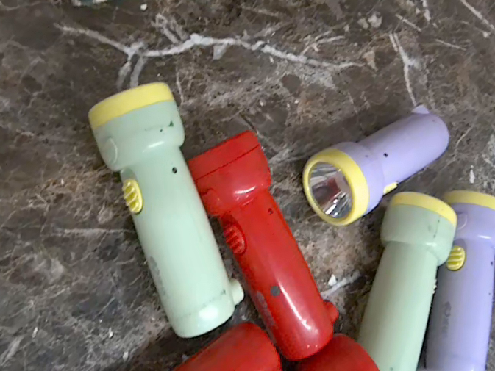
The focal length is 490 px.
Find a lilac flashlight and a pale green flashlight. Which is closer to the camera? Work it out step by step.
Lilac flashlight: at (353, 172), depth ≈ 29.7 cm
Pale green flashlight: at (137, 126), depth ≈ 24.2 cm
Depths: 24.2 < 29.7
Closer to the camera: pale green flashlight
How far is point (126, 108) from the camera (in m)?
0.24
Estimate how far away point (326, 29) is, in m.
0.38
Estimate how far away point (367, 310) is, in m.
0.31
